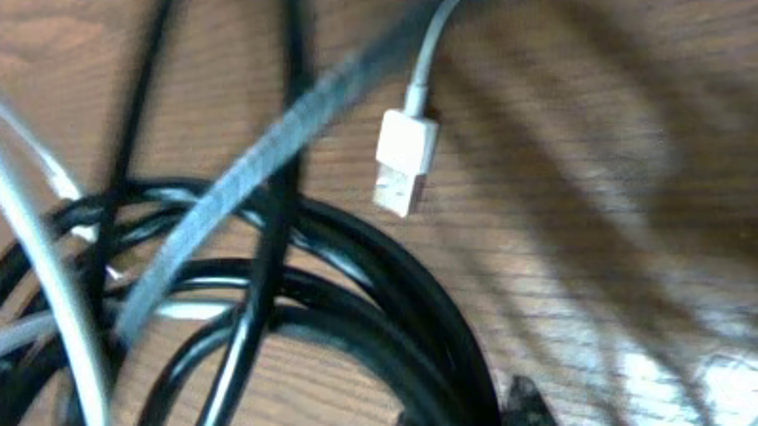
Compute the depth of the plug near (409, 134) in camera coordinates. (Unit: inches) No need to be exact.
6 in
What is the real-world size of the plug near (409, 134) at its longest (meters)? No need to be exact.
0.03 m
